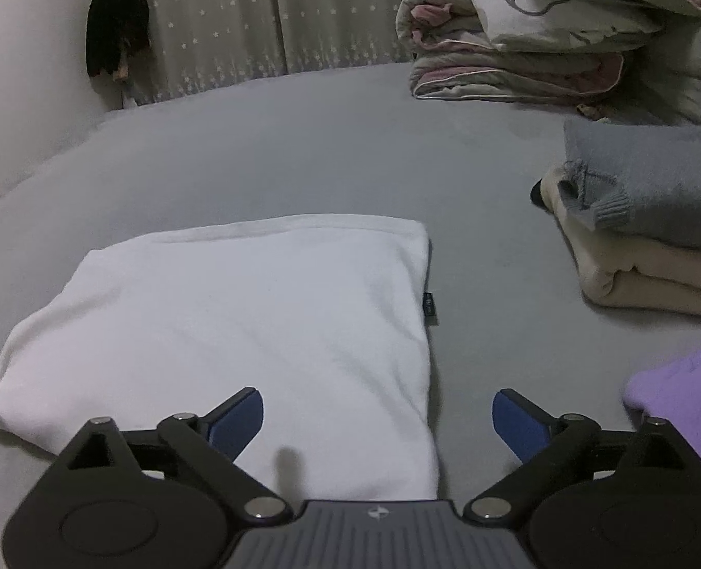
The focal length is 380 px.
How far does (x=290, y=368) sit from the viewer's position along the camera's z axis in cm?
21.9

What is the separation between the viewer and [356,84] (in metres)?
0.92

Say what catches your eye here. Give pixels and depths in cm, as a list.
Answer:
- bed (271,152): 54.6 cm

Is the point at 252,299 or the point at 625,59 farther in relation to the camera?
the point at 625,59

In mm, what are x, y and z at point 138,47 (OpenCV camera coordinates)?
(-1401, -1554, 1888)

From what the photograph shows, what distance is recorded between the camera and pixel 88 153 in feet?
2.98

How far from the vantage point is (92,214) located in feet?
1.65

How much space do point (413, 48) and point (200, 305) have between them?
2.455 ft

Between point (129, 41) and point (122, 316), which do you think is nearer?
point (122, 316)

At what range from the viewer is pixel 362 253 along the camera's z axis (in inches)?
11.37

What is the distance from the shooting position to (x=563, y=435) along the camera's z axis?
0.250 ft

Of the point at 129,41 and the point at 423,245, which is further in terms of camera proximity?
the point at 129,41

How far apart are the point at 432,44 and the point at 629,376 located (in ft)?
2.52

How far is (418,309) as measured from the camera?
0.24 meters

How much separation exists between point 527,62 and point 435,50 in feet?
0.64

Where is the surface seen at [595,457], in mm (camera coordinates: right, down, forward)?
(58, 41, 72)

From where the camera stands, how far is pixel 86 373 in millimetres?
233

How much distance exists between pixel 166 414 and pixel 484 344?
19.7 centimetres
